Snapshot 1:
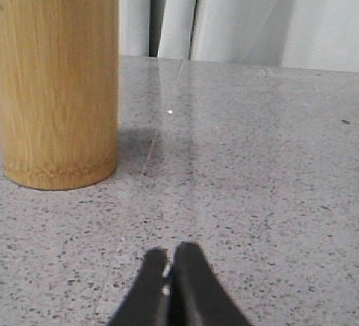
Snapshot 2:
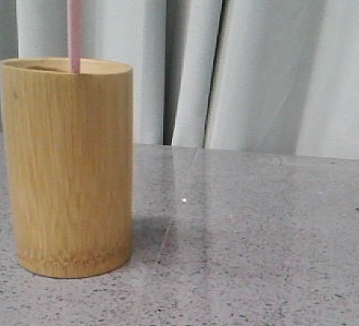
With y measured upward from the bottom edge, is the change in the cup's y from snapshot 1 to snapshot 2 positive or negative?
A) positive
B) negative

B)

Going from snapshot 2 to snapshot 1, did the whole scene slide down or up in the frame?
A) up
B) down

A)

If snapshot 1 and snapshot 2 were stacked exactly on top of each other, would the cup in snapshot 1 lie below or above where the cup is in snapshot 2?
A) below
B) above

B)

